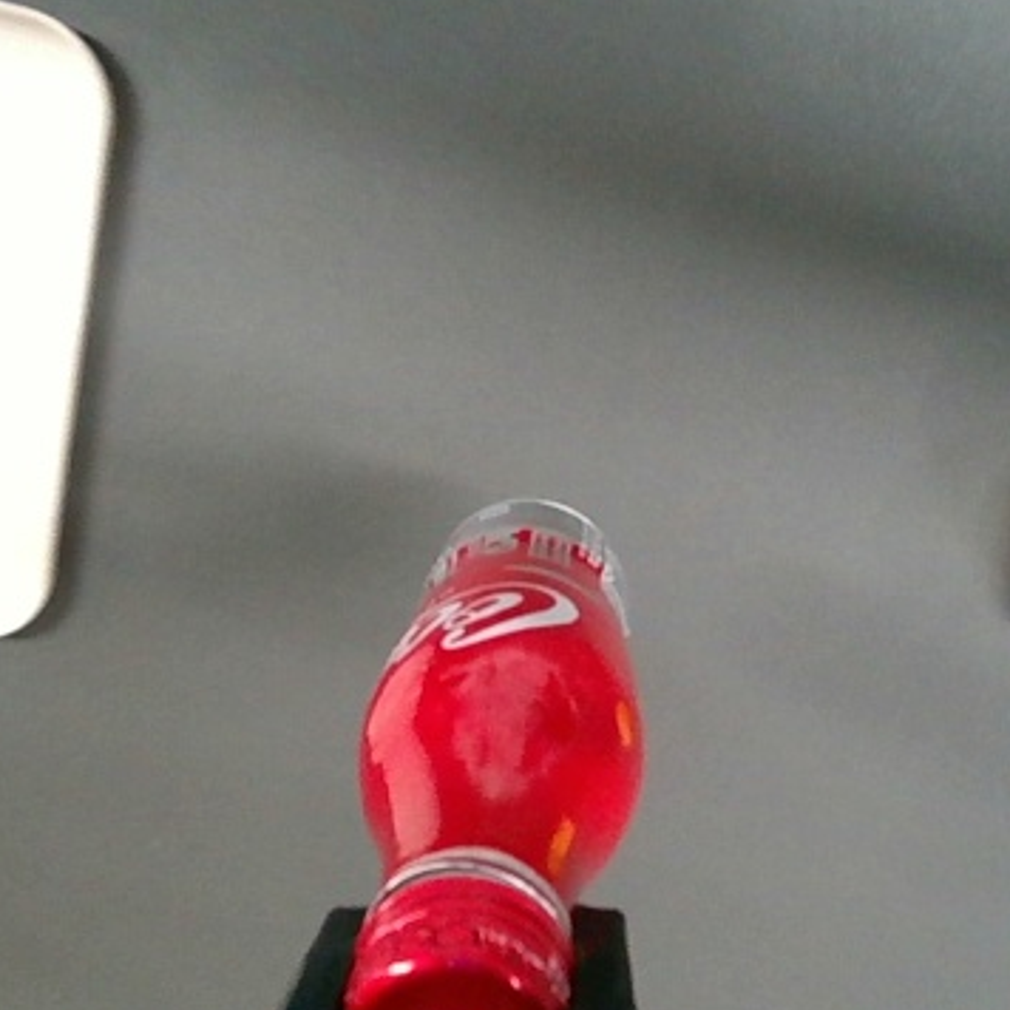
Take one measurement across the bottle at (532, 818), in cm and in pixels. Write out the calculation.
True span: about 4.1 cm
Edges: (365, 808), (625, 825)
Span in the image = sqrt((625 - 365)^2 + (825 - 808)^2) = 261 px
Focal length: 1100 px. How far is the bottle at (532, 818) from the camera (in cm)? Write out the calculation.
Distance = focal length * true span / span in the image = 1100 * 4.1 / 261 = 17.3 cm
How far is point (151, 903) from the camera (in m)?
0.540
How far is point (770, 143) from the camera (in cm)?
42.5
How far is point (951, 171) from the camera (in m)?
0.423
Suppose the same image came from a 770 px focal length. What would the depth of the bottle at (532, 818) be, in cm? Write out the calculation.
Distance = focal length * true span / span in the image = 770 * 4.1 / 261 = 12.1 cm
